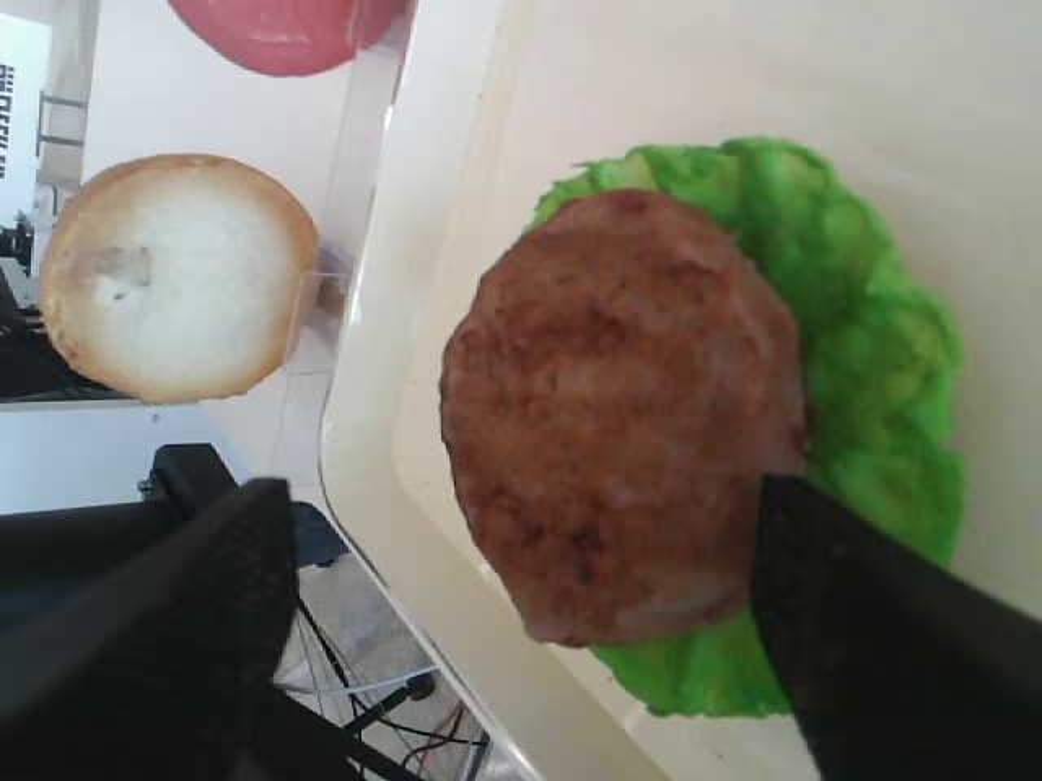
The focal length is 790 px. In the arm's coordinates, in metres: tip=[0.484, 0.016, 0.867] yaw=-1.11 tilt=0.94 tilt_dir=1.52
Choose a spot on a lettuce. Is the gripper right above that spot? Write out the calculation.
Lettuce: at (876, 334)
Where the gripper would land: (607, 514)
Gap right in the picture ≈ 0.029 m
Gap up in the picture ≈ 0.031 m
Picture right, in the arm's axes = (cos(yaw), sin(yaw)) = (cos(-1.11), sin(-1.11)) = (0.445, -0.896)
Picture up, in the arm's axes = (-sin(yaw), cos(yaw)) = (0.896, 0.445)
Move = gap right · picture right + gap up · picture up = 0.029 · (0.445, -0.896) + 0.031 · (0.896, 0.445) = (0.041, -0.012) m
Goal = tip + move = (0.484, 0.016) + (0.041, -0.012) = (0.525, 0.004) m
Distance to move = √(0.041² + (-0.012)²) = 0.043 m
Lined up (within 0.02 m)? 0.043 ≥ 0.02, so no
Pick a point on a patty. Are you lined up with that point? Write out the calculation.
Patty: at (624, 386)
Where the gripper would land: (607, 514)
Gap right in the picture ≈ 0.003 m
Gap up in the picture ≈ 0.022 m
Picture right, in the arm's axes = (cos(yaw), sin(yaw)) = (cos(-1.11), sin(-1.11)) = (0.445, -0.896)
Picture up, in the arm's axes = (-sin(yaw), cos(yaw)) = (0.896, 0.445)
Move = gap right · picture right + gap up · picture up = 0.003 · (0.445, -0.896) + 0.022 · (0.896, 0.445) = (0.021, 0.007) m
Goal = tip + move = (0.484, 0.016) + (0.021, 0.007) = (0.505, 0.023) m
Distance to move = √(0.021² + 0.007²) = 0.022 m
Lined up (within 0.02 m)? 0.022 ≥ 0.02, so no
